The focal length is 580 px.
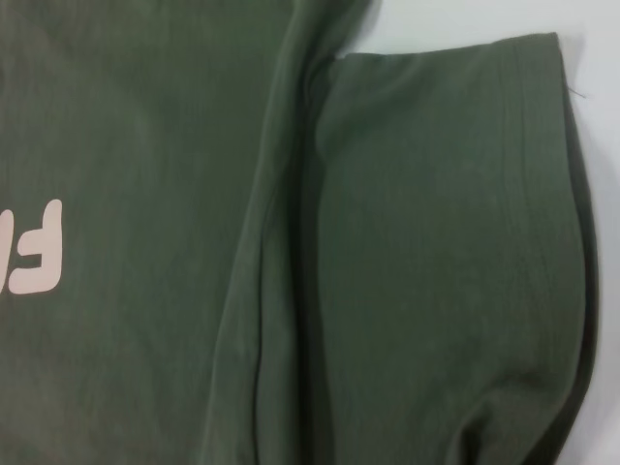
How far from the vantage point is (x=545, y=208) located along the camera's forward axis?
19.6 cm

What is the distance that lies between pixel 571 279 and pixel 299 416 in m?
0.107

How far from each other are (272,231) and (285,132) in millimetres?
40

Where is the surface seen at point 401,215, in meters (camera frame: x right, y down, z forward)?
(0.032, -0.007, 0.220)

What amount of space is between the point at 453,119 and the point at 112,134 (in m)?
0.173

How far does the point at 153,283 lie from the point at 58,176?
0.302 feet

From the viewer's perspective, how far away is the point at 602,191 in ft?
0.632

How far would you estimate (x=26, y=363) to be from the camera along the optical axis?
11.40 inches

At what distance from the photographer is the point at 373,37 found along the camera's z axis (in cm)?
24.2

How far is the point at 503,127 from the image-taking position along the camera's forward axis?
0.682 ft

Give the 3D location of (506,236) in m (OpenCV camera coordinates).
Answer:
(0.065, 0.001, 0.200)

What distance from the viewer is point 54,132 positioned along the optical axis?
318mm

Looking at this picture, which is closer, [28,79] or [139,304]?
[139,304]

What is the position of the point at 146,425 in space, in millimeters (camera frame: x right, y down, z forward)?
(-71, 81, 250)

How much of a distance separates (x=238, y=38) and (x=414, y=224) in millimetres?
126

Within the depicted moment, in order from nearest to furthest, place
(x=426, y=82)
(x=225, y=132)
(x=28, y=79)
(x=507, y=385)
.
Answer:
(x=507, y=385)
(x=426, y=82)
(x=225, y=132)
(x=28, y=79)

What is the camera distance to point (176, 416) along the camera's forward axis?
24.4 centimetres

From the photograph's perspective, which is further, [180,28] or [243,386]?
[180,28]

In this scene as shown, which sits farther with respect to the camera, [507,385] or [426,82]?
[426,82]

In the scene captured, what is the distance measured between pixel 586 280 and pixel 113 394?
7.79 inches

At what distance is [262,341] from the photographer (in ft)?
0.754

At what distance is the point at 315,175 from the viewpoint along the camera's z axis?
238 mm

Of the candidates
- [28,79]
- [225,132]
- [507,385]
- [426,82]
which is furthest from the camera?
[28,79]
